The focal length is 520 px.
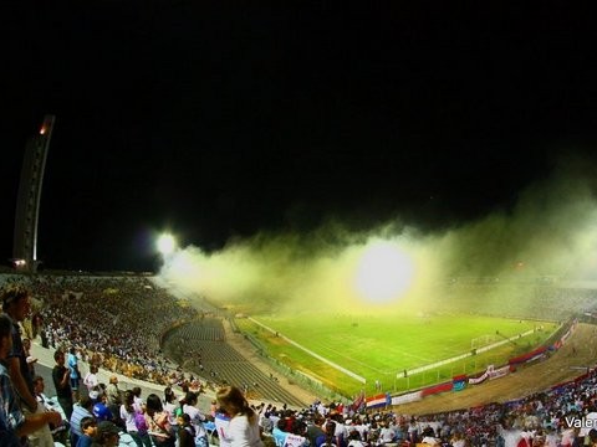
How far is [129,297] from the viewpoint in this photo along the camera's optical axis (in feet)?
169

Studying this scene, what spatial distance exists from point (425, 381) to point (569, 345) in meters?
14.7

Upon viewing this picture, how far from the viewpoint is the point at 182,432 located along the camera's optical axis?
681cm

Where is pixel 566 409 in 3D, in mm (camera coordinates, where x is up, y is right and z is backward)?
(-5598, 8060, -15130)

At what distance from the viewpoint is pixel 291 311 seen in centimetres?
7683

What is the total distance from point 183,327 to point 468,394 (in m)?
30.8

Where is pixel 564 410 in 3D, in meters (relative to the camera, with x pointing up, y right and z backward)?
(-5.61, 7.95, -15.07)

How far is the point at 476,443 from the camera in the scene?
1482 cm

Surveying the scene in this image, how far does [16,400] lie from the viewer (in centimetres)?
329

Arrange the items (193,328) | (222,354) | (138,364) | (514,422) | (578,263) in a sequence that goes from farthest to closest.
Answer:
(578,263) → (193,328) → (222,354) → (138,364) → (514,422)

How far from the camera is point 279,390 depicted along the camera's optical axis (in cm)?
3121

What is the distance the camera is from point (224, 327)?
56482mm

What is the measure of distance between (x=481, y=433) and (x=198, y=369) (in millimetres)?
22110

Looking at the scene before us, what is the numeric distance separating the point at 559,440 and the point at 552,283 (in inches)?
2786

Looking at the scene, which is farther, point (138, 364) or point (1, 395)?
point (138, 364)

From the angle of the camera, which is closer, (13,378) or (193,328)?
(13,378)

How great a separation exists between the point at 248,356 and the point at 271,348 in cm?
480

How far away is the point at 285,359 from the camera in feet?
135

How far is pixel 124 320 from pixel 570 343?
35149mm

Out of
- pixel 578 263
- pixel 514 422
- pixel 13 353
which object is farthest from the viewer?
pixel 578 263

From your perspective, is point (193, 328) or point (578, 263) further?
point (578, 263)

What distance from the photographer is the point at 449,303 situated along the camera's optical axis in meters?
77.7

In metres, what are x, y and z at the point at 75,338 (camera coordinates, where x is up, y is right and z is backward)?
(-5.37, -10.38, -24.90)
